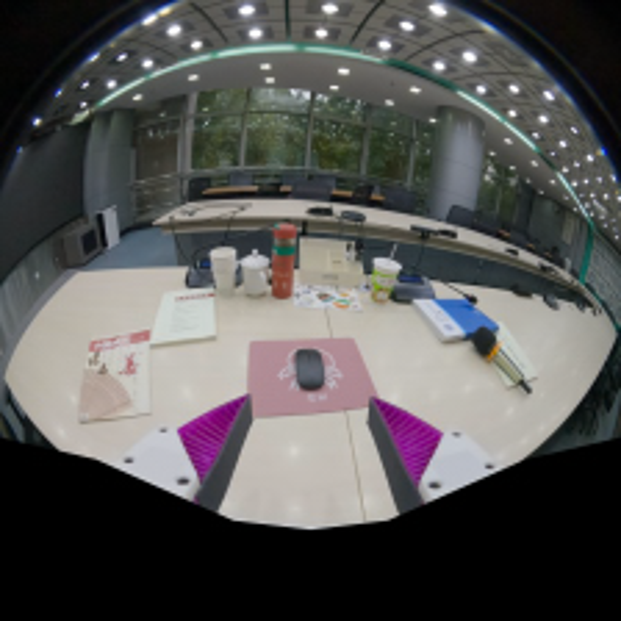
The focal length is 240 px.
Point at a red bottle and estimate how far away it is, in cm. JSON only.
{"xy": [284, 256], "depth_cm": 67.2}
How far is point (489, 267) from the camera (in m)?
2.946
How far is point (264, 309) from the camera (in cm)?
68.9
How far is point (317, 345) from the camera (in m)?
0.580
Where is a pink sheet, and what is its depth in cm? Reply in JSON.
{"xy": [273, 383], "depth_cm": 47.0}
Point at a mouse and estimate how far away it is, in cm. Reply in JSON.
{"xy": [309, 364], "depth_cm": 50.4}
